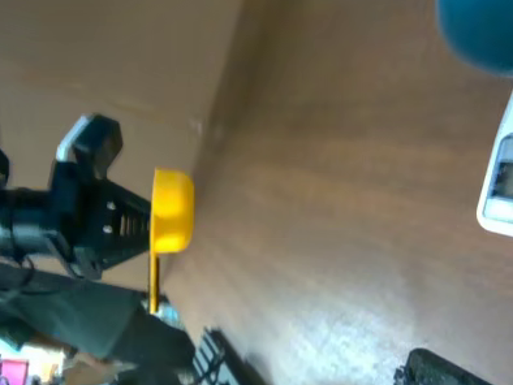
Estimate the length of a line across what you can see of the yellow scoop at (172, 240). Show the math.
Physical size ~ 2.8 cm
Edge pixels: (149, 240), (188, 241)
Size in the image = sqrt((188 - 149)**2 + (241 - 240)**2) = 39 px
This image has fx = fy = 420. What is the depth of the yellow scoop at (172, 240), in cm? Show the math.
Distance = focal length * physical size / size in the image = 420 * 2.8 / 39 = 30.2 cm
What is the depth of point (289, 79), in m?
0.629
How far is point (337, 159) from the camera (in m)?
0.473
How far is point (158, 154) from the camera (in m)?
0.959
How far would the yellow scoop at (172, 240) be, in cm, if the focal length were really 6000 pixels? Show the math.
Distance = focal length * physical size / size in the image = 6000 * 2.8 / 39 = 430.8 cm
